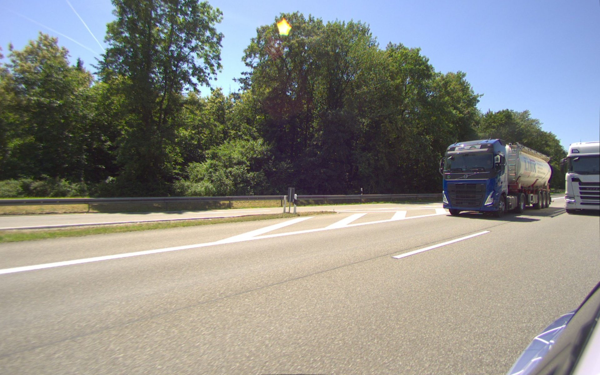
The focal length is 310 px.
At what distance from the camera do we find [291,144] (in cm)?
3678

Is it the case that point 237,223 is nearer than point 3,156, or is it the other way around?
point 237,223

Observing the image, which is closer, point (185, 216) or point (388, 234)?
point (388, 234)

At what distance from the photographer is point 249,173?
98.2 ft

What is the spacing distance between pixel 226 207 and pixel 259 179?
1051cm

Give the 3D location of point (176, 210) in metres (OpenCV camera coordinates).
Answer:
(-7.07, 1.51, 18.36)

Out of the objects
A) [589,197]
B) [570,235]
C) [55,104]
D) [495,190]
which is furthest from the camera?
[55,104]

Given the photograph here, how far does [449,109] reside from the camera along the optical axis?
33729 mm

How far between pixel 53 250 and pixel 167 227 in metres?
3.83

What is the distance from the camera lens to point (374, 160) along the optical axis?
33907 mm

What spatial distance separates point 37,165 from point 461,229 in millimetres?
35129

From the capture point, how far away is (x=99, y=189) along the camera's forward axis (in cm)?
2617

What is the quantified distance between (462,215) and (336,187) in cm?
1922

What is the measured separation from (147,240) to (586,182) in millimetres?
21189

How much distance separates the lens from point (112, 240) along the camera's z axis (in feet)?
27.1

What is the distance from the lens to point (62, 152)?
29.3 meters

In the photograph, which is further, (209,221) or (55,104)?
(55,104)

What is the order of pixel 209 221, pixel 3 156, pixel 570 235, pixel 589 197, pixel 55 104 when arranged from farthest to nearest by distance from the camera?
pixel 3 156 → pixel 55 104 → pixel 589 197 → pixel 209 221 → pixel 570 235

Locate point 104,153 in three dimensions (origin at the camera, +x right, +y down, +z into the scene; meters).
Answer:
(-21.10, -3.26, 34.24)

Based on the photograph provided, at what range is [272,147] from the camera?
33.5 metres

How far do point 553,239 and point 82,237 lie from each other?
42.2ft

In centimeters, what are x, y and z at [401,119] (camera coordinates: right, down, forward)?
(1091, -638, 3214)

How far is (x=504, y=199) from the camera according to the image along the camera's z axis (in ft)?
49.2
